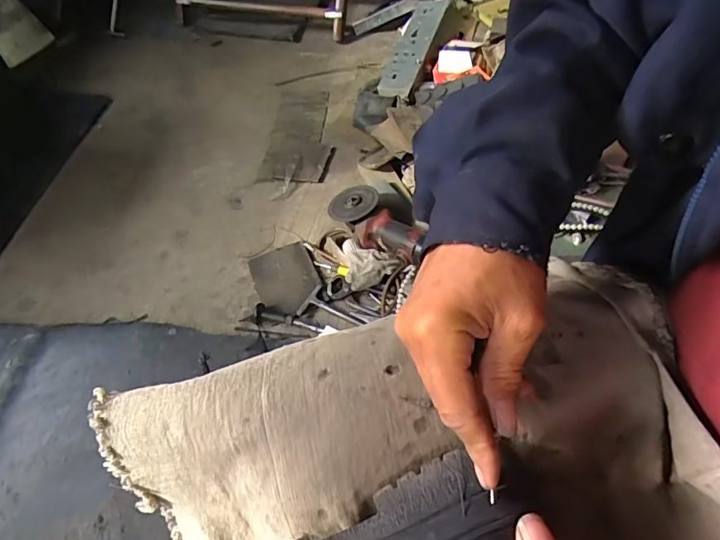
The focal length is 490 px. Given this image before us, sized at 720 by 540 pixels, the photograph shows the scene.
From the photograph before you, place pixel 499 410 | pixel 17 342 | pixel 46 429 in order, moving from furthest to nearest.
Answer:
pixel 17 342 → pixel 46 429 → pixel 499 410

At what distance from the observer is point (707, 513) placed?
29.8 cm

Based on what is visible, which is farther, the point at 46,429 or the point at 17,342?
the point at 17,342

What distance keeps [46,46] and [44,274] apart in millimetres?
493

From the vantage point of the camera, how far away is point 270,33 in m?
0.89

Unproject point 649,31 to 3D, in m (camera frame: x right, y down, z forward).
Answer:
(0.155, -0.127, 0.258)

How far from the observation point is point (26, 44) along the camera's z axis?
94.5cm

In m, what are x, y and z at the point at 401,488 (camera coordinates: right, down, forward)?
(0.023, 0.120, 0.272)

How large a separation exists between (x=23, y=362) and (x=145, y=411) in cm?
59.2

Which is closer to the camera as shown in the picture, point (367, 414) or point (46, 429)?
point (367, 414)

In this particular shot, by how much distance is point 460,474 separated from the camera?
268mm

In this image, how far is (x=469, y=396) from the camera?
24.6cm

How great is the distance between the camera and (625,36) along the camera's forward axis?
26.6 centimetres

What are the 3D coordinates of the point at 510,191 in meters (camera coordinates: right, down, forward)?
(0.081, -0.043, 0.262)

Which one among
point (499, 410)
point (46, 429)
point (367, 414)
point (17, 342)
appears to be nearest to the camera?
point (499, 410)

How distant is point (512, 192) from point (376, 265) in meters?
0.52

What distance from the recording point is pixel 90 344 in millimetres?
747

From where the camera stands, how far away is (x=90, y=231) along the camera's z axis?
834 mm

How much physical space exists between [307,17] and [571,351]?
789mm

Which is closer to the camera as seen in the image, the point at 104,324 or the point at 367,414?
the point at 367,414

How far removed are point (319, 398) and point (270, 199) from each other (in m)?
0.67

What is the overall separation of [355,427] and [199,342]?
0.54m

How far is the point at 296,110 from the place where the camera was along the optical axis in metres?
0.96
